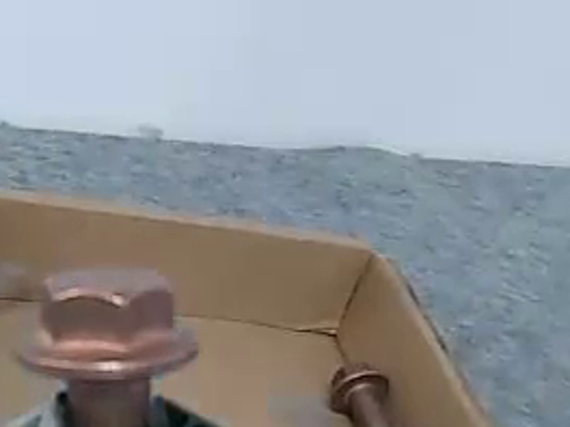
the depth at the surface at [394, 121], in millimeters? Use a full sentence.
The range from the camera to the surface at [394, 121] is 685 millimeters.
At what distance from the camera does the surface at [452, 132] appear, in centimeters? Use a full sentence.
The estimated depth of the surface at [452, 132] from the camera is 70.7 centimeters.
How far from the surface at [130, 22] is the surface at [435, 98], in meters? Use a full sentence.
The straight-line distance between the surface at [435, 98] and the surface at [130, 22] is 0.220 meters.
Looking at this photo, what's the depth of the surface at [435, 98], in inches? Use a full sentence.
The z-distance from the camera to the surface at [435, 98] is 26.9 inches.
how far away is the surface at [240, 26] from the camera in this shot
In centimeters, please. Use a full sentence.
From where the picture was taken, the surface at [240, 26] is about 60.5 centimeters away.
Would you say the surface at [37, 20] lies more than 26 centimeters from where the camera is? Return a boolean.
True
